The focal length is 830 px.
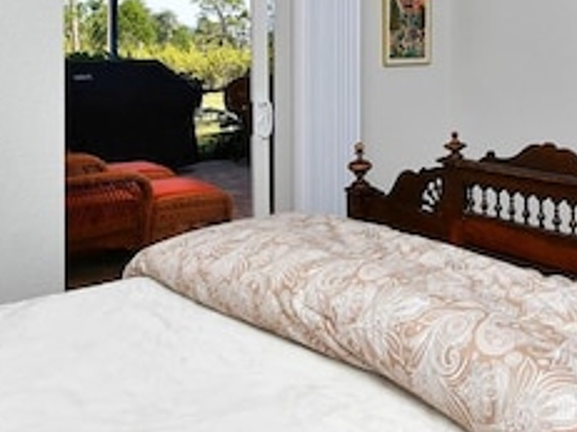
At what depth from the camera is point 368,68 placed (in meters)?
3.68

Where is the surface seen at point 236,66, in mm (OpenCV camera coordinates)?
(-301, -901, 4995)

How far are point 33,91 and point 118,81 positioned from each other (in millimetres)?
2387

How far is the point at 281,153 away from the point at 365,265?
78.2 inches

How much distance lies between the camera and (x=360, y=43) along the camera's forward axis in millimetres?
3604

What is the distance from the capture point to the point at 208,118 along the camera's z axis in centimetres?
524

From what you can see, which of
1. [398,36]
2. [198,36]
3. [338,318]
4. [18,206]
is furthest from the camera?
[198,36]

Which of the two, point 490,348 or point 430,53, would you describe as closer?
point 490,348

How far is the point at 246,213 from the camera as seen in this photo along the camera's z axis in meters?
4.34

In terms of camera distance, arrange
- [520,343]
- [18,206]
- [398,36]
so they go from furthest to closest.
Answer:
1. [398,36]
2. [18,206]
3. [520,343]

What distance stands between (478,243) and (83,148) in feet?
11.5

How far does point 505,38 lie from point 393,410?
104 inches

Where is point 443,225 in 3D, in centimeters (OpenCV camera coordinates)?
(44, 3, 235)

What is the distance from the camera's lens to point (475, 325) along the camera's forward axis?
127 cm

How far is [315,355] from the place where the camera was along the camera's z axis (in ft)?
5.24

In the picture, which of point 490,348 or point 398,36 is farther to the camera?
point 398,36

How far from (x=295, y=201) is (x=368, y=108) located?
561 millimetres

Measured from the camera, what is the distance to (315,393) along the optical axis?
143cm

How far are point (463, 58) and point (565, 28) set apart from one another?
63 cm

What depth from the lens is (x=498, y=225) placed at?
2.20 meters

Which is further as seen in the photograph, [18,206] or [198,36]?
[198,36]

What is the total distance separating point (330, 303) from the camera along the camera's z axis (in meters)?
1.54

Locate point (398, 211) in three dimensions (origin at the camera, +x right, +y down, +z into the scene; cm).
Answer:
(33, -2, 250)
